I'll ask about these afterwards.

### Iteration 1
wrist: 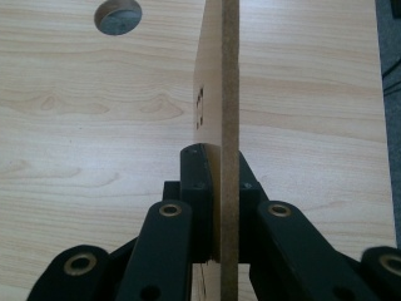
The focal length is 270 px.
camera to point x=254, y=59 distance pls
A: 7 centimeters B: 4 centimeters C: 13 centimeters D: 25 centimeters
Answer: D

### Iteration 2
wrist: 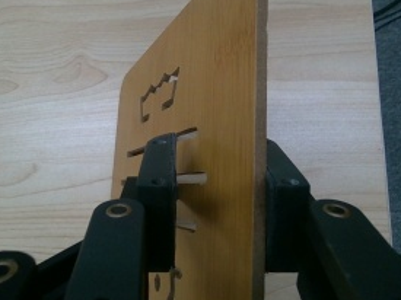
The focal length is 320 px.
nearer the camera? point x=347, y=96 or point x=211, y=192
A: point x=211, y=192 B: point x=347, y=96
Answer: A
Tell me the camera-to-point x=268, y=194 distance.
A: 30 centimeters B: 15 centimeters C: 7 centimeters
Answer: C
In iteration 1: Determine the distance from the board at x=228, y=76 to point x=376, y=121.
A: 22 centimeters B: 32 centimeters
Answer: A
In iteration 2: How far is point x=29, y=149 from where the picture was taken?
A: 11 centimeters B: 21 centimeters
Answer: B
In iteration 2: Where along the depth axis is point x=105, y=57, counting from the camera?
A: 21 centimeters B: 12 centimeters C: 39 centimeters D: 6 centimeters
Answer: A
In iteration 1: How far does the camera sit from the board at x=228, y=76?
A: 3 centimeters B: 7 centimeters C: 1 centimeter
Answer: B
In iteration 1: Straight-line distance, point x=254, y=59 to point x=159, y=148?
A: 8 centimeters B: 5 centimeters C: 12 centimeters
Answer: C
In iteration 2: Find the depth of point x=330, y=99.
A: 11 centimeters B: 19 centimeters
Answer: B
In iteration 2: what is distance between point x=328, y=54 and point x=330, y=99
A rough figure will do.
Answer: 3 centimeters
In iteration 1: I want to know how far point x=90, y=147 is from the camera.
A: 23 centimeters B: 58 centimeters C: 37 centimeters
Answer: A
